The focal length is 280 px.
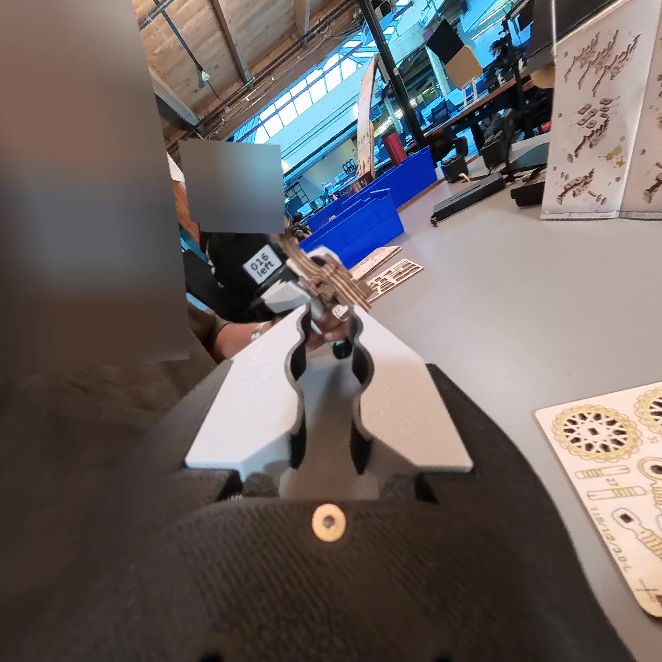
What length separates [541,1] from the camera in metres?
0.312

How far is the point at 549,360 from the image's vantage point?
0.636ft

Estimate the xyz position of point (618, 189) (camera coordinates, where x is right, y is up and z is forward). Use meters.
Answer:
(0.272, 0.134, 0.263)

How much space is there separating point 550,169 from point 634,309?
22.4cm

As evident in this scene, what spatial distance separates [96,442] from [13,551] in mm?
60

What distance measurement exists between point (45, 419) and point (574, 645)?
0.258 m

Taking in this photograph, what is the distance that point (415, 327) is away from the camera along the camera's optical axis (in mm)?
323

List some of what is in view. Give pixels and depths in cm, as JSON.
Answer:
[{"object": "model", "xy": [333, 281], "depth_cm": 17.9}]

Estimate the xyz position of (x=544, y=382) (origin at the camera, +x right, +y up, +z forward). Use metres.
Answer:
(0.142, -0.034, 0.184)

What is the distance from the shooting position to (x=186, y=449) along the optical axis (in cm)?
6.6

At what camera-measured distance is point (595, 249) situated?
0.828 feet

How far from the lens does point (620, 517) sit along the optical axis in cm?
11.7

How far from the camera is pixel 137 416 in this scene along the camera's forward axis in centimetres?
21.8

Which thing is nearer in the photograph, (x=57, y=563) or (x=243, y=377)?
(x=243, y=377)

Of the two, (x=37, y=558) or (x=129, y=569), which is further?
(x=37, y=558)

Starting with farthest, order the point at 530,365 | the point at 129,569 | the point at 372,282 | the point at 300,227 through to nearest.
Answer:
the point at 300,227, the point at 372,282, the point at 530,365, the point at 129,569

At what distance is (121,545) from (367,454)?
0.053 meters

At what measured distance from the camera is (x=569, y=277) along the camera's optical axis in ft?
0.805
